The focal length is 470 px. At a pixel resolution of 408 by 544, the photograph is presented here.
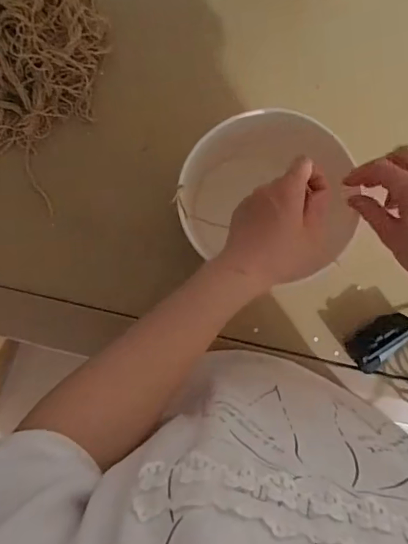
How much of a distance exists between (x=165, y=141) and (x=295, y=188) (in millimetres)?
232

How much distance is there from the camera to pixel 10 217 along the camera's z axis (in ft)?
1.769

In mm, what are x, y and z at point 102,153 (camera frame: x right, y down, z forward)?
(-124, -144, 551)

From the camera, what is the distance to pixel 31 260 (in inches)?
21.34

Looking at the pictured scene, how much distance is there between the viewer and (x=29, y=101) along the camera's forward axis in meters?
0.511

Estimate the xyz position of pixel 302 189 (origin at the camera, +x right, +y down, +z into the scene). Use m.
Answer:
(0.080, -0.068, 0.383)

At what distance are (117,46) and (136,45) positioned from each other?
0.88 inches

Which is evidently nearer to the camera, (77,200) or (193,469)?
(193,469)

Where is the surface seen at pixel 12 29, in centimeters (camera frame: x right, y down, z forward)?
(-21.4, -27.2, 48.7)

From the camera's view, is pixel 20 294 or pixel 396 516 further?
pixel 20 294

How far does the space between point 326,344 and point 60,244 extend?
13.24 inches

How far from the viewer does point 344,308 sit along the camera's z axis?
57.5 cm

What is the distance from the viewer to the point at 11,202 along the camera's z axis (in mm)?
537

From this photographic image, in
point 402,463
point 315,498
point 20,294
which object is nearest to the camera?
point 315,498

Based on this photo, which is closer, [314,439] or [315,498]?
[315,498]

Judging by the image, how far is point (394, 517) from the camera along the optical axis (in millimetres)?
261

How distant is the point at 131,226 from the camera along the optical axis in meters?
0.563

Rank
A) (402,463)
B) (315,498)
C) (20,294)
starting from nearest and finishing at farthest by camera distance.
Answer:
(315,498)
(402,463)
(20,294)

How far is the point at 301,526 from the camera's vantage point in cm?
24.3

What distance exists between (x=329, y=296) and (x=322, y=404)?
0.679 feet

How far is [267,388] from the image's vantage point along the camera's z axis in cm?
40.4

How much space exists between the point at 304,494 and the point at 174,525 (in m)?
0.073

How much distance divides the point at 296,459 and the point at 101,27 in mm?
483
